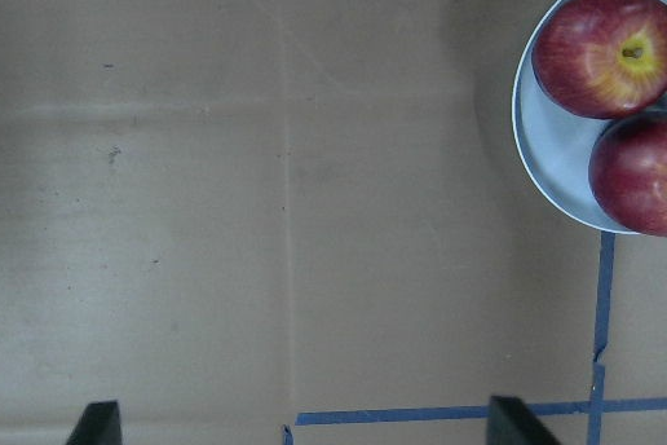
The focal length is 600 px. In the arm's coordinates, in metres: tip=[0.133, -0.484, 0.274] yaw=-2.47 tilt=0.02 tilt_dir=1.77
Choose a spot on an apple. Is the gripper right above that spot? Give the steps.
Apple: pixel (599, 53)
Spot straight below the gripper: (278, 235)
Gap right in the image ≈ 0.185 m
Gap up in the image ≈ 0.116 m
Image right, in the arm's axes = (cos(yaw), sin(yaw)) = (cos(-2.47), sin(-2.47)) = (-0.783, -0.622)
Image up, in the arm's axes = (-sin(yaw), cos(yaw)) = (0.622, -0.783)
Move = gap right · image right + gap up · image up = 0.185 · (-0.783, -0.622) + 0.116 · (0.622, -0.783) = (-0.073, -0.206) m
Goal = tip + move = (0.133, -0.484) + (-0.073, -0.206) = (0.060, -0.690) m
Distance to move = √((-0.073)² + (-0.206)²) = 0.219 m
Lined up (within 0.02 m)? 0.219 ≥ 0.02, so no
